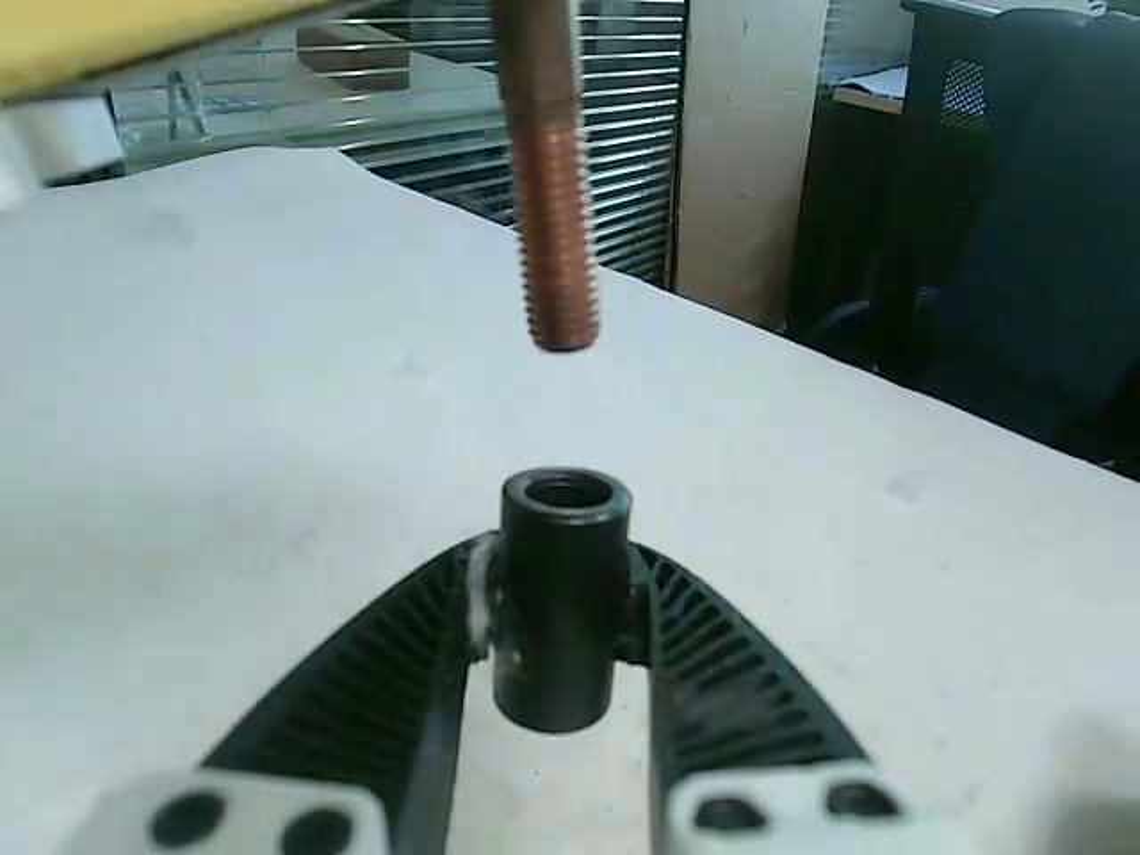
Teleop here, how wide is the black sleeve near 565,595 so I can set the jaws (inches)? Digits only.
0.9
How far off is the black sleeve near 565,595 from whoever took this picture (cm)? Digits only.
12.2
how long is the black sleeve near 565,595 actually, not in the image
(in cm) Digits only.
4.3
